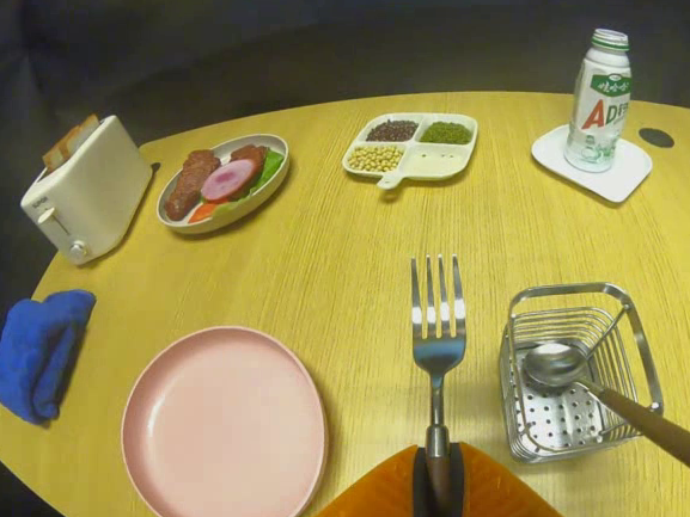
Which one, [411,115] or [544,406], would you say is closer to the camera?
[544,406]

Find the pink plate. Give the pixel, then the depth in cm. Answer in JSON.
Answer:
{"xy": [224, 431], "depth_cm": 28.2}

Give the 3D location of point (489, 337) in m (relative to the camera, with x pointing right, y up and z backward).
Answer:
(0.112, -0.071, -0.287)

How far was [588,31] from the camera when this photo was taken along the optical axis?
0.42 m

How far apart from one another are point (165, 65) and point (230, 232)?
48.8 centimetres

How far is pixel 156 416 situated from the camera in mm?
299

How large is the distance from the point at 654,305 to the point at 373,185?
13.35 inches

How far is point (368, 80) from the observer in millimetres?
630

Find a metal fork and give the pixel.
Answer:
[437,330]

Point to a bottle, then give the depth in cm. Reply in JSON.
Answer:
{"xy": [599, 99], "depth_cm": 31.3}

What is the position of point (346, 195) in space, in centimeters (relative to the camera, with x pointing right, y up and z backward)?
(-0.1, 8.6, -46.2)

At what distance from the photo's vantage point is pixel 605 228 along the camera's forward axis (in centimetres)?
32.8

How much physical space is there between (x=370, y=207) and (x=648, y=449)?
1.248 feet

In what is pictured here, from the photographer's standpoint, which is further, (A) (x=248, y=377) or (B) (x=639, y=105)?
(B) (x=639, y=105)

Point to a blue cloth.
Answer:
(38, 352)

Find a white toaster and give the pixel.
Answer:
(86, 190)

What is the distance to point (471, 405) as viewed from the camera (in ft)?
0.83

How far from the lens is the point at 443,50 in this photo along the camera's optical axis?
0.55m

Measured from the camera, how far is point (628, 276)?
28.4 centimetres

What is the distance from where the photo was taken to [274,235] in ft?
1.44

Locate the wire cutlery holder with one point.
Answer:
(545, 423)

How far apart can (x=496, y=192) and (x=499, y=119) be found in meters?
0.20

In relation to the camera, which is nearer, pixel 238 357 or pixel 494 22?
pixel 238 357
